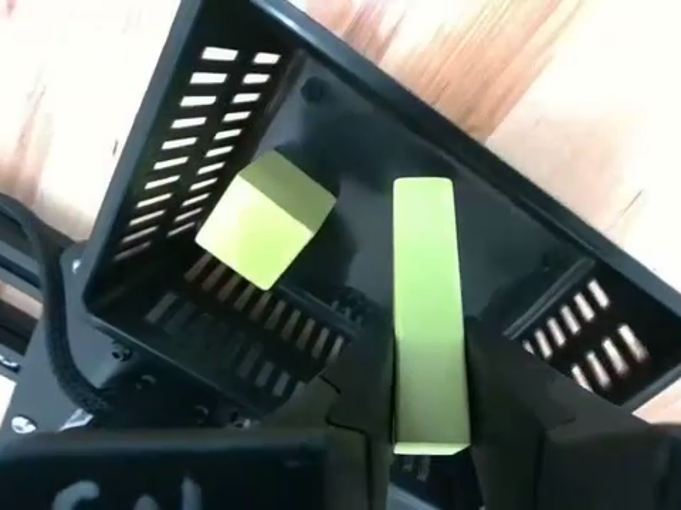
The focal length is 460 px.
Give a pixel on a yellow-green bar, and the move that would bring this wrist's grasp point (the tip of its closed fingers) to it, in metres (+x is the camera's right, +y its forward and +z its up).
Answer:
[426, 306], offset (-0.001, -0.012, 0.009)

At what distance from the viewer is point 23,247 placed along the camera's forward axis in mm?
190

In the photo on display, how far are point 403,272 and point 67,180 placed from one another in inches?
5.94

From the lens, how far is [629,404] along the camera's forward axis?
12.2cm

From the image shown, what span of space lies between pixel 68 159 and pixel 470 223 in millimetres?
153

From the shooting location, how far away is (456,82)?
0.477ft

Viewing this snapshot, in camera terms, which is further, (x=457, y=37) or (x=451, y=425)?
(x=457, y=37)

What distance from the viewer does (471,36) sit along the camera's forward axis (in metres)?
0.14

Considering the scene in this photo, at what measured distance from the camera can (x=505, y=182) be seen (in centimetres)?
10.6

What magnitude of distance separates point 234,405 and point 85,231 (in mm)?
98

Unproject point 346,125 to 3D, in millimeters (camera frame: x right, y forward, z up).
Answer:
(3, 157, 44)

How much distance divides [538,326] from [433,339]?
0.10 meters

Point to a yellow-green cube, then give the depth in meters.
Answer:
(266, 220), 0.147 meters

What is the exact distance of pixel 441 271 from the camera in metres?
0.10

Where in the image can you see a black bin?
(602,306)

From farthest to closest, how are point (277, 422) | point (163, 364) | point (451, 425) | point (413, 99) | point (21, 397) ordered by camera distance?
point (21, 397), point (163, 364), point (413, 99), point (451, 425), point (277, 422)

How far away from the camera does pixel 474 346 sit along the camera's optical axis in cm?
8.9

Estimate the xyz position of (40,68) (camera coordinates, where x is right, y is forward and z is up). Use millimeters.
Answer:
(-104, 169, 65)

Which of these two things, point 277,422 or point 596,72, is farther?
point 596,72

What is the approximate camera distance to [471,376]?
0.09 meters
